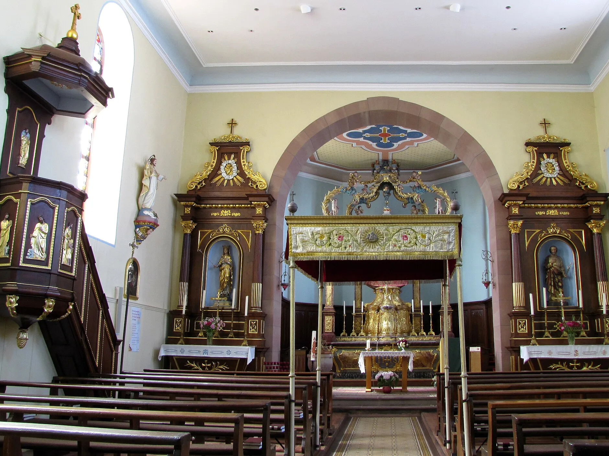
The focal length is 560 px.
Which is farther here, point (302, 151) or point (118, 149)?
point (302, 151)

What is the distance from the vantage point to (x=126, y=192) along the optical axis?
884 centimetres

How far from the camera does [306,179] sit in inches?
658

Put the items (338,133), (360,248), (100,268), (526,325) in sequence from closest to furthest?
(360,248), (100,268), (526,325), (338,133)

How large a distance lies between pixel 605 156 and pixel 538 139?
1.27m

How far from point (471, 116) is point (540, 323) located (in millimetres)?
4310

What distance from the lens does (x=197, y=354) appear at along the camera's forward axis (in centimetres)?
968

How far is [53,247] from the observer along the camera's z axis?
18.2 feet

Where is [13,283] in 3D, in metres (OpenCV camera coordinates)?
(-2.76, 0.53, 5.29)

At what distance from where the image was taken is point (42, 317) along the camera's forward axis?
5501 mm

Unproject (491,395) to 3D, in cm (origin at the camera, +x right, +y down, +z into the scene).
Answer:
(160, 143, 476)

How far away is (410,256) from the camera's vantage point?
5.20 m

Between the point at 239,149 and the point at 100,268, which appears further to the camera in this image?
the point at 239,149

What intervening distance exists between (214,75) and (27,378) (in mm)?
7555

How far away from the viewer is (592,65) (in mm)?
10980

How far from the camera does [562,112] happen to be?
1124 cm

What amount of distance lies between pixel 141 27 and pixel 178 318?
5226 millimetres

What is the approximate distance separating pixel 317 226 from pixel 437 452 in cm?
281

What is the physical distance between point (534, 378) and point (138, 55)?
777 cm

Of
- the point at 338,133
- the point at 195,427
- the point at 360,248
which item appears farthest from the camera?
the point at 338,133

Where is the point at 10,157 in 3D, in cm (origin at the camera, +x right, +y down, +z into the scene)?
(-315, -75, 596)

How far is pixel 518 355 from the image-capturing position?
33.0 ft

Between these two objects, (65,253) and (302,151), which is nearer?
(65,253)
